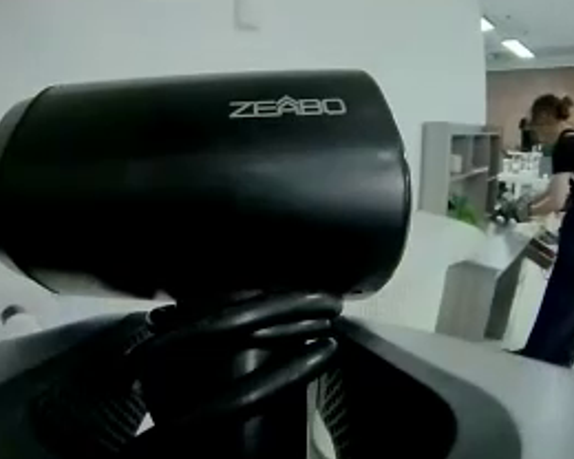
Prompt: Between the surface at (76,270) and the surface at (40,5), what's the distance? Give it in inches. No need to be exact.
Response: 31 inches

Prompt: Are the camera and the surface at (349,137) separated by more than 5.1 inches? Return a boolean.
Response: False

Prompt: What's the depth of the surface at (413,239) in this frame? Give it in inches. No need to be exact.
Response: 30 inches

Prompt: please estimate depth for the surface at (471,7)
Give it in inches. No need to be exact.
Response: 71 inches

Prompt: Which is the closer of the two, the surface at (40,5) or the surface at (217,124)?
Response: The surface at (217,124)

Prompt: The surface at (319,155) from the surface at (471,7), distance? Give it in inches. No need to be exact.
Response: 100 inches

Prompt: What's the camera's distance to the surface at (319,155)? Give it in inches. No need to be exact.
Response: 3 inches

